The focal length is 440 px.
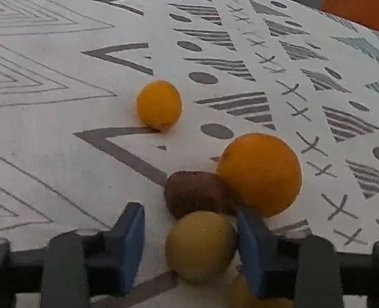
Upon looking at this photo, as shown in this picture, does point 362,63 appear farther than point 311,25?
No

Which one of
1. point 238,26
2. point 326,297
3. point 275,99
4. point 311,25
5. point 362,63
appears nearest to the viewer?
point 326,297

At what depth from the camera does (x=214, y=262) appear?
14.9 cm

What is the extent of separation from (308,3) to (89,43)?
163.7 centimetres

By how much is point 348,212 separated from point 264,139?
2.96 inches

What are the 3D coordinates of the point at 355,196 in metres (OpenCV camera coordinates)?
(0.095, 0.026, 0.235)

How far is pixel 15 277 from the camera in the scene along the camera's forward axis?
9.1cm

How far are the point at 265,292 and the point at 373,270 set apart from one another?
27 millimetres

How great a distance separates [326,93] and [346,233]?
0.427 ft

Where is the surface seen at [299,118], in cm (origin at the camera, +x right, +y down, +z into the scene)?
(7.1, -2.3, 27.3)

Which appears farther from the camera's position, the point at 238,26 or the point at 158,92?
the point at 238,26

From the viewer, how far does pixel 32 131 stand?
190 millimetres

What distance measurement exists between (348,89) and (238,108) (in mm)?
127

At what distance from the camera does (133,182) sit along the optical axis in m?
0.19

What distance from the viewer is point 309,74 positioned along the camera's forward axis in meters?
0.32

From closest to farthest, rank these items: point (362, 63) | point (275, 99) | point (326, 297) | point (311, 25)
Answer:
1. point (326, 297)
2. point (275, 99)
3. point (362, 63)
4. point (311, 25)

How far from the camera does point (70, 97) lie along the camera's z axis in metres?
0.22

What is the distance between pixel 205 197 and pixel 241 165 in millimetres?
21

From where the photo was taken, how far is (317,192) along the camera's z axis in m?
0.23

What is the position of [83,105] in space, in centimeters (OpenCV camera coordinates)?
(-5.4, -2.4, 21.5)

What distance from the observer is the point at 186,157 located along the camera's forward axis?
0.21 metres

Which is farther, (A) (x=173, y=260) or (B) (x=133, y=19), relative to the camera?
(B) (x=133, y=19)

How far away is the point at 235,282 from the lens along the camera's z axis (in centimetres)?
15.4
